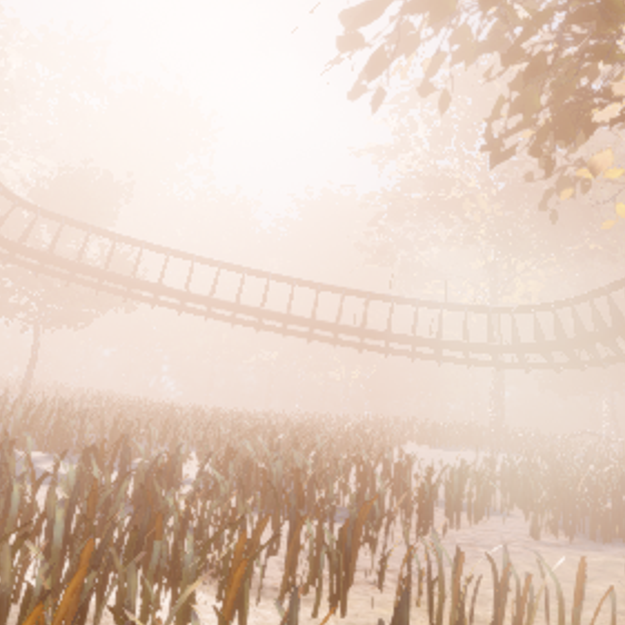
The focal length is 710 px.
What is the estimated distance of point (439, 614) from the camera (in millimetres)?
8370

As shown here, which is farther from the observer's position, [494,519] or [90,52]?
[90,52]

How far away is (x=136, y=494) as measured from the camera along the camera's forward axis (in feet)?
36.7

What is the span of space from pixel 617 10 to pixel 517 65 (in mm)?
2282

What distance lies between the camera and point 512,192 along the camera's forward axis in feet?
125

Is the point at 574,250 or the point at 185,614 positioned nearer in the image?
the point at 185,614

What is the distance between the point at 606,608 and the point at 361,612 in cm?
352

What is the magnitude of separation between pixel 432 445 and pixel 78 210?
21136 mm

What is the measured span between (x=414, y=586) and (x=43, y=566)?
5.09 metres

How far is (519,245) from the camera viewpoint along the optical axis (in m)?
40.6

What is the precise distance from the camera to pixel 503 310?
23968mm

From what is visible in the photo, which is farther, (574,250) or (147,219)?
(147,219)

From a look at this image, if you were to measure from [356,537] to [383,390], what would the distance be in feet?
194

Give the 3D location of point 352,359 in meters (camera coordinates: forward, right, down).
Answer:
(79.49, 4.90, 4.56)

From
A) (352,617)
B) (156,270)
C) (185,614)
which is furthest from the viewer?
(156,270)

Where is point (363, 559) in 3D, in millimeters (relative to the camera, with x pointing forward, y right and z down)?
(11065, 843, 3527)

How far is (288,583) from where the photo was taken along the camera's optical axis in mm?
9066

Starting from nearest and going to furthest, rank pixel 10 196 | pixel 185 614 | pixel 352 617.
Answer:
pixel 185 614 → pixel 352 617 → pixel 10 196

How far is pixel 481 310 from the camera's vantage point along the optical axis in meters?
24.4

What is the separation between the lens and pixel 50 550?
7534mm

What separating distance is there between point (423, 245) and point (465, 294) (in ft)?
27.5

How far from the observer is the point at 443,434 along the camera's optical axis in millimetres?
39061

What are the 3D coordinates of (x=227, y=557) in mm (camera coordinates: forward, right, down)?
(8543, -864, 2635)
